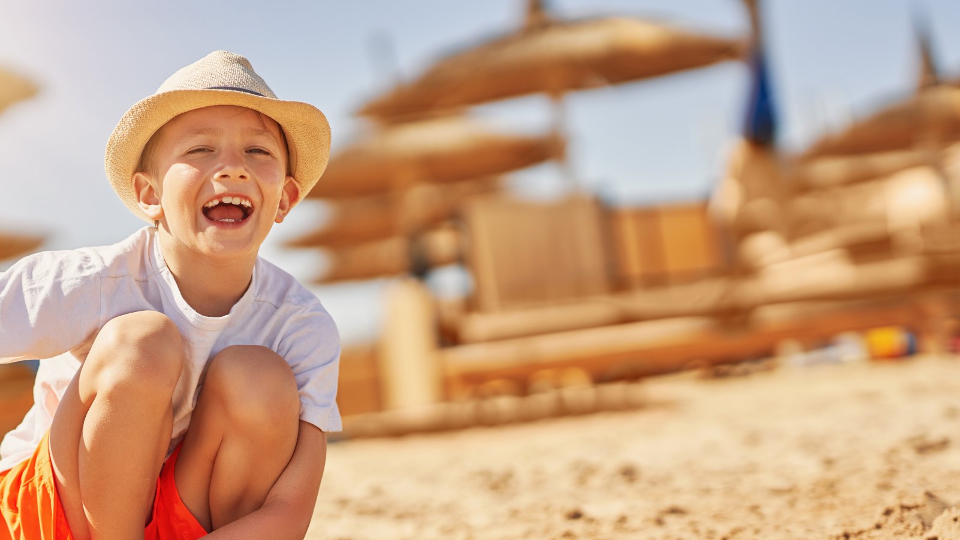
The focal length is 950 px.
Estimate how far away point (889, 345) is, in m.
6.273
